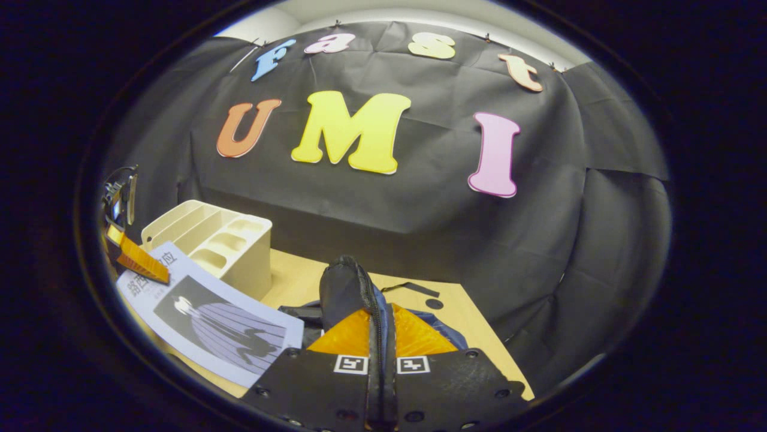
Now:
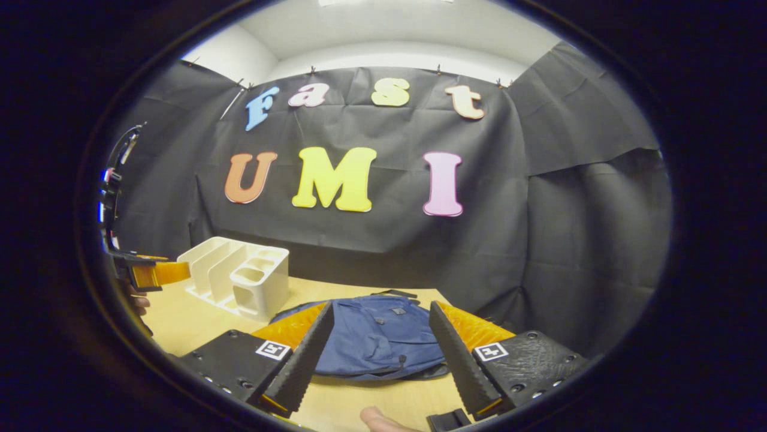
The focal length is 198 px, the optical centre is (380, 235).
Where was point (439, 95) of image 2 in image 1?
[490, 59]
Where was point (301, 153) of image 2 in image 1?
[310, 98]
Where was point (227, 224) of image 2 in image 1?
[213, 182]
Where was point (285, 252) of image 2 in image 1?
[267, 224]
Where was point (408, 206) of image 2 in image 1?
[448, 174]
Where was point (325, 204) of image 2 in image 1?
[333, 159]
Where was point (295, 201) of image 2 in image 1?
[295, 155]
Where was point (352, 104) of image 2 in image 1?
[383, 51]
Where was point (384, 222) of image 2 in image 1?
[412, 193]
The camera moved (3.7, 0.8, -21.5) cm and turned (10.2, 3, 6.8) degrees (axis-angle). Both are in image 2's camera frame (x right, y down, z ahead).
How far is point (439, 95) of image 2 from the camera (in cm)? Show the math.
In image 1: (490, 59)
Lens distortion: too large to triangulate
Depth by eye ≈ 77.5 cm
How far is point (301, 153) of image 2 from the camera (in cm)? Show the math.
In image 1: (310, 98)
Lens distortion: too large to triangulate
Depth by eye ≈ 81.8 cm
